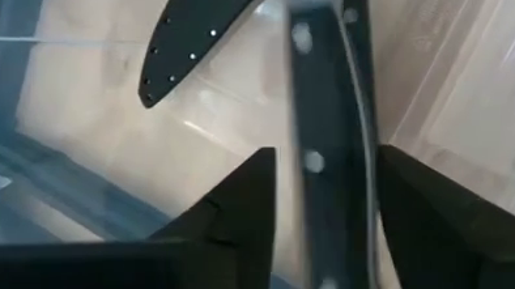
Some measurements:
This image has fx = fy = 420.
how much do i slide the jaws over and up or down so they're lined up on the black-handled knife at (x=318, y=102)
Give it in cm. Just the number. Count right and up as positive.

(-0.4, 1.7)

